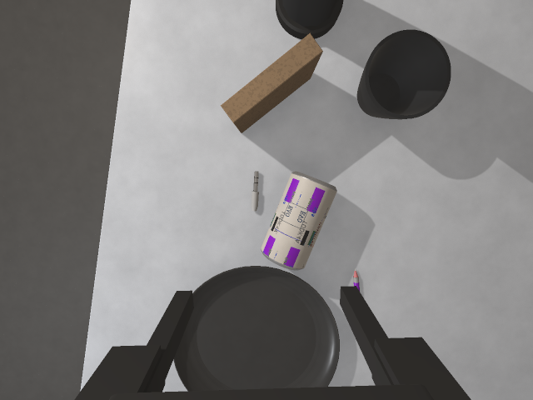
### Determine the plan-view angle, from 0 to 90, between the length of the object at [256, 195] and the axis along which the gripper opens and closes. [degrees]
about 85 deg

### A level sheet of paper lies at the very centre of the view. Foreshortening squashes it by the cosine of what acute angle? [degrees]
about 6 deg

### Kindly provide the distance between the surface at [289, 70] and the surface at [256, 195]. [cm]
about 17.2 centimetres

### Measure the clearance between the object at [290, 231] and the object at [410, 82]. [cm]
about 10.2 centimetres

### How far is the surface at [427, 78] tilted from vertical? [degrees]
about 11 deg

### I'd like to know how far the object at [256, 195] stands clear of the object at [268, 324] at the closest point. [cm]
about 7.9 centimetres

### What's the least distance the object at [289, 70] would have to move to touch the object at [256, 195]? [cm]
about 5.8 centimetres

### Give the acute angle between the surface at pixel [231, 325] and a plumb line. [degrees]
about 90 deg

